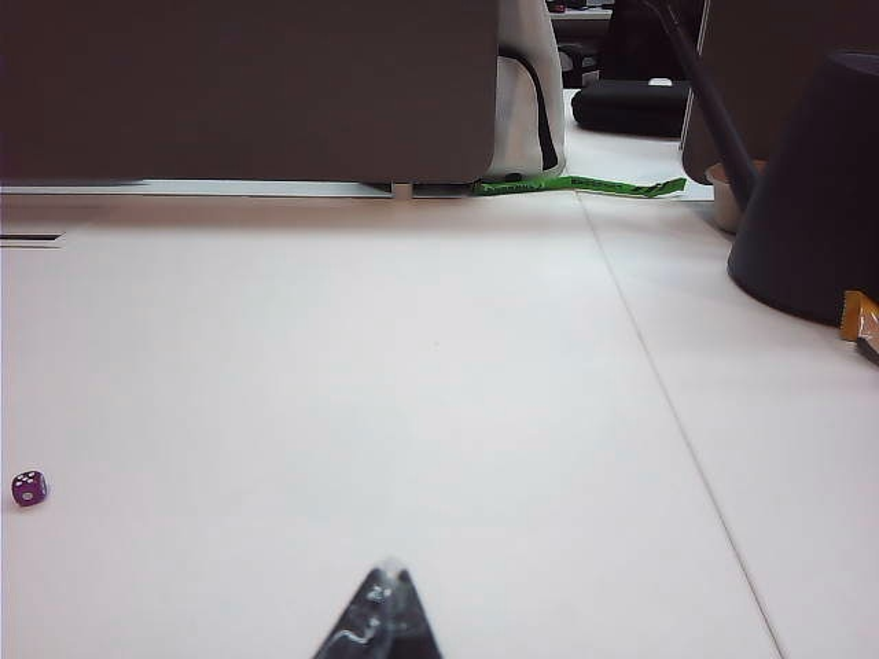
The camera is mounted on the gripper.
### need to line the fingers up with the purple die at (29,486), which way, left or right?
left

### Moving forward 20 centimeters along where it's aimed, does the hand stay short of the purple die at (29,486)? Yes or no?
no

